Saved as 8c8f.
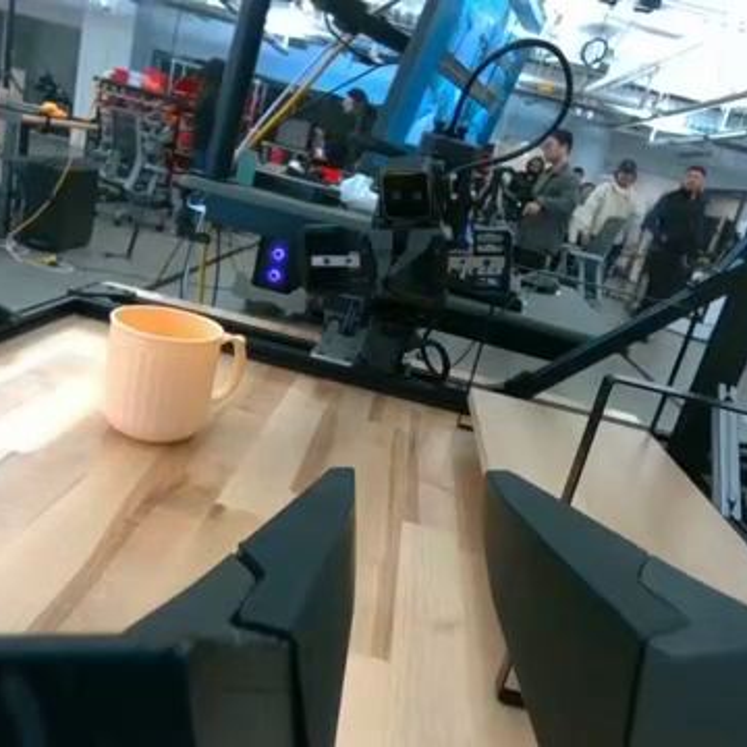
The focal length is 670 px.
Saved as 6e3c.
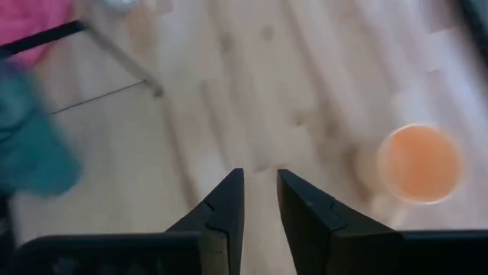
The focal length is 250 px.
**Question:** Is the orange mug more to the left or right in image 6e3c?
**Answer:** right

